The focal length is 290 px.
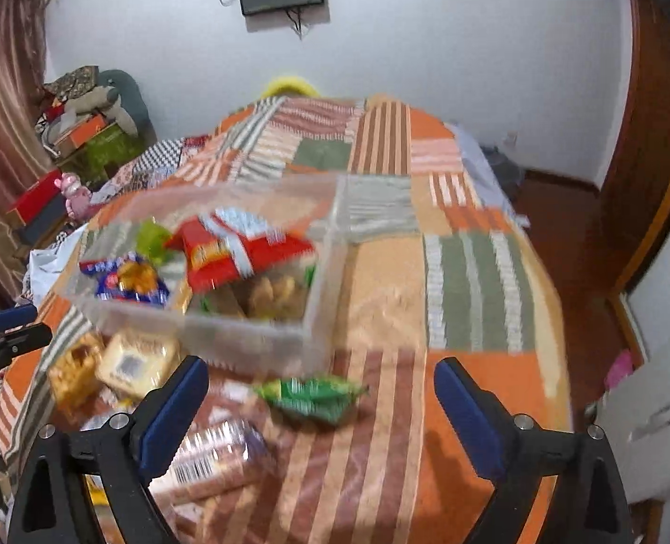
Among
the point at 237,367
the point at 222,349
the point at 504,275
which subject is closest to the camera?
the point at 222,349

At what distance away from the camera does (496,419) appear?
6.5 centimetres

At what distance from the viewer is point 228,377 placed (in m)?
0.20

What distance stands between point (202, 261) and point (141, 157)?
3.666 ft

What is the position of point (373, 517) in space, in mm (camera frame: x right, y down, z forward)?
(25, 140, 122)

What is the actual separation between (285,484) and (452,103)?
168.5 cm

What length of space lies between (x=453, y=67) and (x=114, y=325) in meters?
1.65

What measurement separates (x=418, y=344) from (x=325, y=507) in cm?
13.2

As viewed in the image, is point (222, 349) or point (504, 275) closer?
point (222, 349)

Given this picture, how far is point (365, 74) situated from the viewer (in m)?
1.22

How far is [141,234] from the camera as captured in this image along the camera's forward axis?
28.0 centimetres

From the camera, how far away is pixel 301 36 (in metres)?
1.08

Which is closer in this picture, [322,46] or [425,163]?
[425,163]

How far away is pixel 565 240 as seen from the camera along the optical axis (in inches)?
45.84

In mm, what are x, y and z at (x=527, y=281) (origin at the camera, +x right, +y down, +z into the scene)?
(173, 6, 221)

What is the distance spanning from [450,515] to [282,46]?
1.65 meters

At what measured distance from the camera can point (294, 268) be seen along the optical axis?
19.0 cm

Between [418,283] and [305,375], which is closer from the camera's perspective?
[305,375]

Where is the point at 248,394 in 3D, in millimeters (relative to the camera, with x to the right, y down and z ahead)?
(-61, 87, 188)

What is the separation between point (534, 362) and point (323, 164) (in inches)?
19.36

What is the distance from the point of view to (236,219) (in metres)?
0.21

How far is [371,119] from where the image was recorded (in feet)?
2.00

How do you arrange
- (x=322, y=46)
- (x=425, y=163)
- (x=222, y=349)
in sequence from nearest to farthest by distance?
(x=222, y=349)
(x=425, y=163)
(x=322, y=46)
